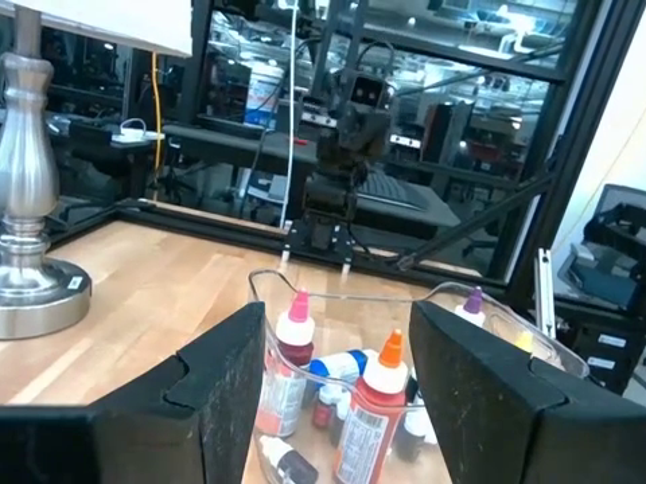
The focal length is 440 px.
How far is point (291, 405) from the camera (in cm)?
30.9
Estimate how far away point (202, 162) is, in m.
1.172
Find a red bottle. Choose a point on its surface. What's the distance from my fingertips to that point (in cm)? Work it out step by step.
Where the fingertips would meet: at (342, 324), depth ≈ 11.0 cm
Red bottle: at (377, 402), depth ≈ 28.2 cm
Forward = object depth − fingertip depth = 28.2 − 11.0 = 17.2 cm
Right of the fingertips ≈ 3.9 cm
Down from the fingertips ≈ 8.1 cm
Straight-line distance = √(forward² + right² + down²) = √(17.2² + 3.9² + 8.1²) = 19.4 cm
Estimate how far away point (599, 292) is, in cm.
299.6
